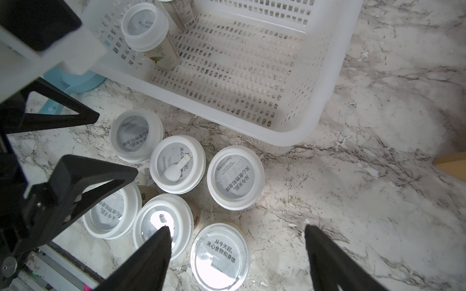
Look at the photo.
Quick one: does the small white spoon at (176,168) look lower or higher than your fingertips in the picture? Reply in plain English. The small white spoon at (176,168) is higher in the picture.
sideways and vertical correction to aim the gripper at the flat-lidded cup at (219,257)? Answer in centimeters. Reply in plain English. For the TCP to aim directly at the flat-lidded cup at (219,257), the required in-plane correction is 1.9 centimetres left and 10.9 centimetres down.
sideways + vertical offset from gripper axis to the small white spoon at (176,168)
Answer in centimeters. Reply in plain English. The in-plane displacement from the gripper axis to the small white spoon at (176,168) amounts to 7.4 centimetres left and 3.1 centimetres down.
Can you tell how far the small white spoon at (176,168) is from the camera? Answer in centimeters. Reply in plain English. Looking through the camera, the small white spoon at (176,168) is about 20.8 centimetres away.
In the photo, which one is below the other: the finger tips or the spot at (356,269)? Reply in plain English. In the photo, the spot at (356,269) is below the finger tips.
